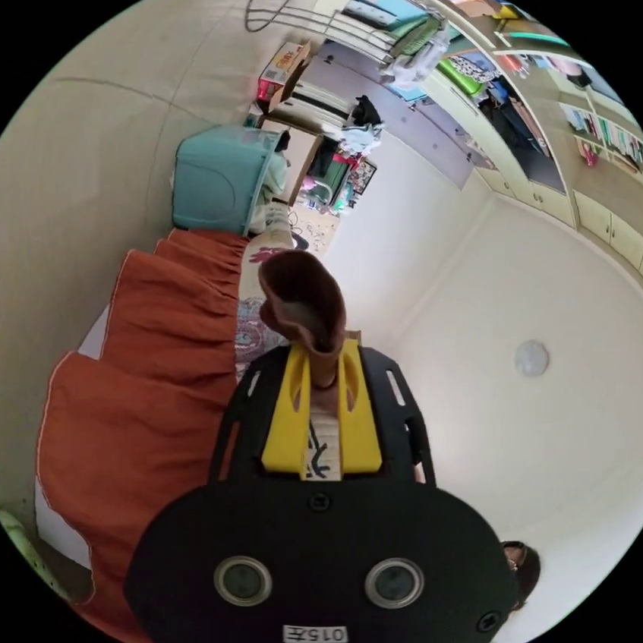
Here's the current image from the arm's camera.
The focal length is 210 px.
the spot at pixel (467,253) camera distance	209.7cm
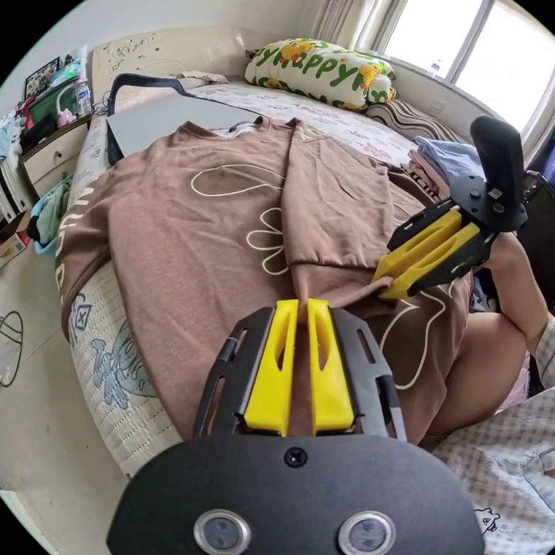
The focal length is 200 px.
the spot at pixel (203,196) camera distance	25.5cm
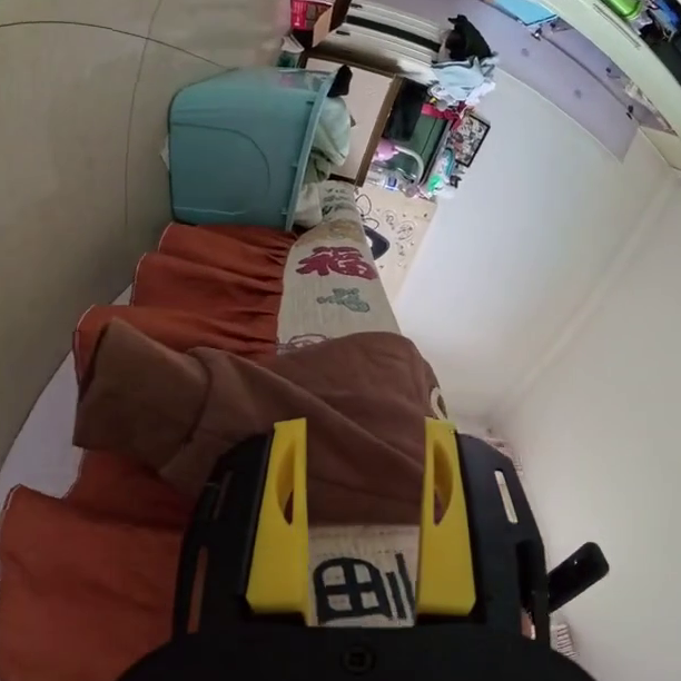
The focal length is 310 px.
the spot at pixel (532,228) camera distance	200.3cm
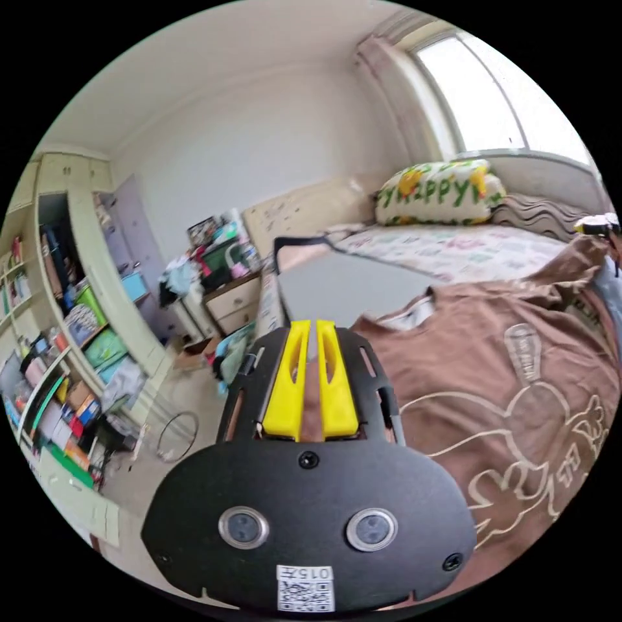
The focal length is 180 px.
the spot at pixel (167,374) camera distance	154.1cm
